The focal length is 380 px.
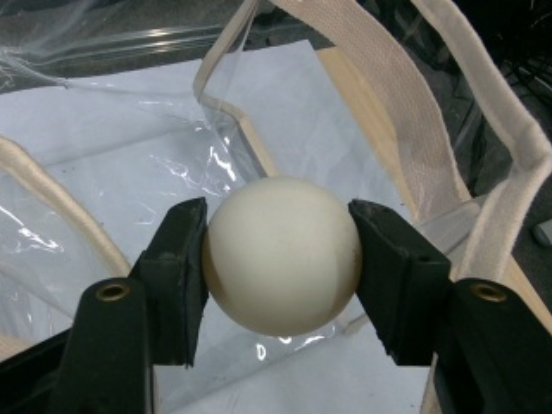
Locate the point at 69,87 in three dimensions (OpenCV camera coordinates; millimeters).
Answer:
(-178, -103, 309)

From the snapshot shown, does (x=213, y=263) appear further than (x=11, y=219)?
No

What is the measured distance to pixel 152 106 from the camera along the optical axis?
321 millimetres

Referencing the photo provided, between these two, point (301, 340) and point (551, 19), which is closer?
point (301, 340)

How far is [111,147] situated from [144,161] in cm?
2.9

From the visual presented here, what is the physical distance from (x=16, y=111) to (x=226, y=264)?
299 mm

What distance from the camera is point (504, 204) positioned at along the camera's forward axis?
108 millimetres

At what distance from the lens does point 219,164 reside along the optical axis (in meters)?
0.317

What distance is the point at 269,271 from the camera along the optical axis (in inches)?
3.18

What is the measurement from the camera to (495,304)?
66 mm

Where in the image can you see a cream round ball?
(280,254)

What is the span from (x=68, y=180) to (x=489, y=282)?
289mm

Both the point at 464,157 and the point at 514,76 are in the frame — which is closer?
the point at 464,157

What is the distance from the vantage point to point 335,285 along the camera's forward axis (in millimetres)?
84

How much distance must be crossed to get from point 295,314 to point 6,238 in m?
0.256

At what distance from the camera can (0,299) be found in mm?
233

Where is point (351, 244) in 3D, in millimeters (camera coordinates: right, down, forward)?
(17, 9, 88)

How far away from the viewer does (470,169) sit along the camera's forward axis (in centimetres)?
126.4
